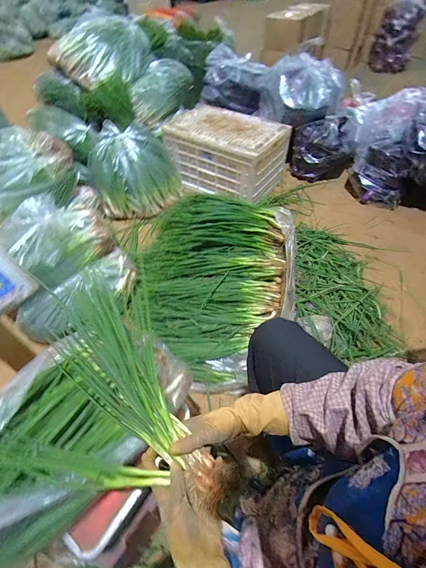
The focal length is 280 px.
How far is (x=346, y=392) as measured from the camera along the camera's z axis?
0.37m

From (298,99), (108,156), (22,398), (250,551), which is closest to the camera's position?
(250,551)

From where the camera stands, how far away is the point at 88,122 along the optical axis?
1.41m

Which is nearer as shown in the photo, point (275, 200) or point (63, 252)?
point (63, 252)

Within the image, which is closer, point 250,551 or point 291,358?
point 250,551

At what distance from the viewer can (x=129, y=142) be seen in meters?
1.26

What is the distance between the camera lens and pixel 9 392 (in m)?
0.48

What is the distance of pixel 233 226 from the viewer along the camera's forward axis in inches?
39.51

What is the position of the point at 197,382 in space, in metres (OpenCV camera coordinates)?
(-0.047, 0.303, 0.862)

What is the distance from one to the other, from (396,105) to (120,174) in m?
1.39

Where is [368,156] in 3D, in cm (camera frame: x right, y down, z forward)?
(74.1, -60.6, 133.2)

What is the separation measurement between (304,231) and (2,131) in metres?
1.26

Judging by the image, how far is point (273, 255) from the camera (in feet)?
3.34

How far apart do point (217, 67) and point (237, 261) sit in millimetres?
1268

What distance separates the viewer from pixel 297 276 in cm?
108.2

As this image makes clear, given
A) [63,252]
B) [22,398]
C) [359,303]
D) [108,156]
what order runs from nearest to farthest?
[22,398] < [63,252] < [359,303] < [108,156]

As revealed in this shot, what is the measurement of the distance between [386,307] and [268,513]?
0.84 metres

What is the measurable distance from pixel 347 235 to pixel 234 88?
1.00 metres

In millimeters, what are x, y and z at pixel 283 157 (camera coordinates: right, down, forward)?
(354, -634, 1403)

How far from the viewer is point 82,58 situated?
1311 mm

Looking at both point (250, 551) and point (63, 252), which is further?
point (63, 252)

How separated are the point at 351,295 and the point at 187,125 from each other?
1.15 metres

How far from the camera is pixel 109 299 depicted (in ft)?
3.04
